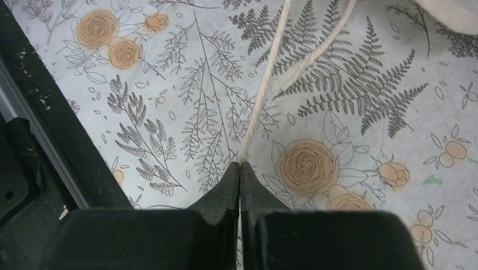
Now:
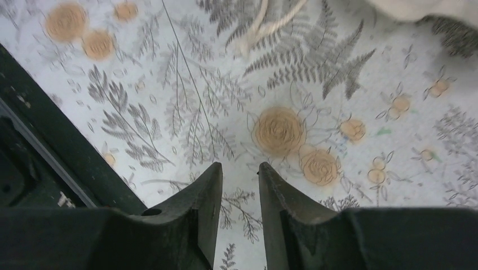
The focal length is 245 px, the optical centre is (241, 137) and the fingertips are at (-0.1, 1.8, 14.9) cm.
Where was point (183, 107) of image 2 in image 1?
[203, 128]
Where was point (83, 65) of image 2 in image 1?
[106, 73]
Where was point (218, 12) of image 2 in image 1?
[252, 30]
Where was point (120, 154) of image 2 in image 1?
[130, 171]
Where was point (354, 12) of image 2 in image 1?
[403, 41]
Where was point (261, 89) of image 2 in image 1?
[291, 116]
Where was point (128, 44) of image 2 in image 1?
[154, 55]
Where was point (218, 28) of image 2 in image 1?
[250, 46]
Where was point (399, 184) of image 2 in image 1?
[450, 248]
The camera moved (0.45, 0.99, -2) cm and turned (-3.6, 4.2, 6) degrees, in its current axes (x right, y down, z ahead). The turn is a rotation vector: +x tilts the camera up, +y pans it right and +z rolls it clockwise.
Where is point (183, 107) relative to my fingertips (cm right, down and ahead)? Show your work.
Same point in image 1: (203, 128)
Lens distortion: small
With the camera's turn undone = (203, 128) rotated by (3.6, -4.2, -6) degrees = (183, 117)
Shift in y = 117 - 107 = 10 px
Pixels from centre = 117 - 137 = -20 px
Depth = (focal length * move down - pixels from centre * move ahead) / shift = (245 * 0.99 - (-20) * (-2)) / 10 = (242.55 - 40) / 10 = 202.55 / 10 = 20.3 cm
Right of the camera = (x - centre x) * depth / focal length = (183 - 241) * 20.3 / 245 = -4.8 cm
Down from the camera = (y - centre y) * depth / focal length = (107 - 137) * 20.3 / 245 = -2.5 cm
From the fingertips = (right, down, depth) - fingertips = (-4.8, -2.5, 20.3) - (-0.1, 1.8, 14.9) = (-4.7, -4.3, 5.4) cm
Between the fingers? no
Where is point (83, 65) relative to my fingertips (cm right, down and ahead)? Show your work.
Same point in image 1: (106, 73)
Lens distortion: small
With the camera's turn undone = (106, 73) rotated by (3.6, -4.2, -6) degrees = (72, 69)
Shift in x = 72 - 83 = -11 px
Pixels from centre = 72 - 241 = -169 px
Depth = (focal length * move right - pixels from centre * move ahead) / shift = (245 * 0.45 - (-169) * (-2)) / (-11) = (110.25 - 338) / (-11) = -227.75 / (-11) = 20.7 cm
Right of the camera: about -13.6 cm
Down from the camera: about -6.2 cm
From the fingertips = (right, down, depth) - fingertips = (-13.6, -6.2, 20.7) - (-0.1, 1.8, 14.9) = (-13.5, -8.0, 5.8) cm
Between the fingers? no
